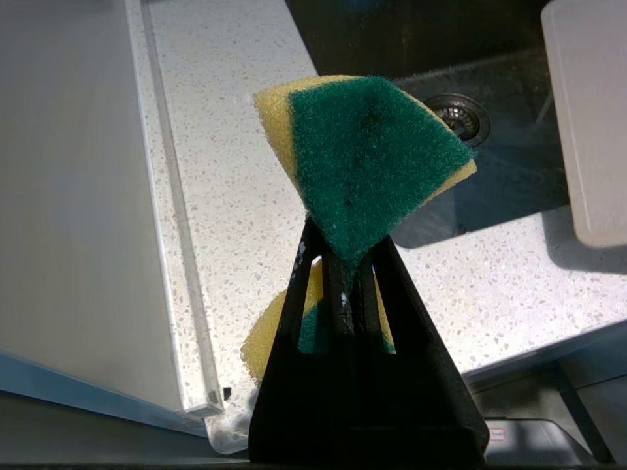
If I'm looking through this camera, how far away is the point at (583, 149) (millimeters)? Depth: 309 mm.
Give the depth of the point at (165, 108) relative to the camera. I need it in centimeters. Somewhere near 42.8 cm.
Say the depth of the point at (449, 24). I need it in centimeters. 67.3 cm.
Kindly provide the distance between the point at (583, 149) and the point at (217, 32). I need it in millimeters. Around 394 mm.
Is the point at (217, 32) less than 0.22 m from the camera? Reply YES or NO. NO
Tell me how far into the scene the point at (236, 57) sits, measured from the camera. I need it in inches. About 18.4 in from the camera.
